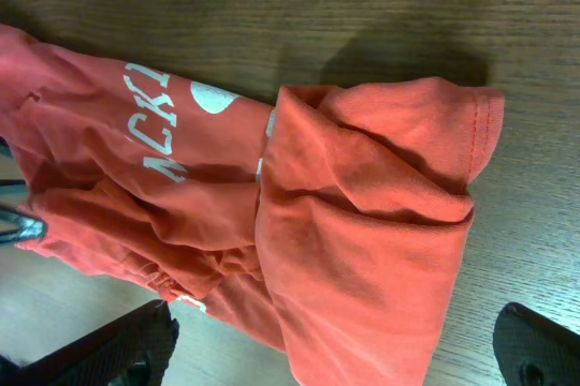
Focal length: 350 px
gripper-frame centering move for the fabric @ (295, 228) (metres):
left by 0.021, down by 0.025
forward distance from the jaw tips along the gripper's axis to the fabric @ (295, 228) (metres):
0.091
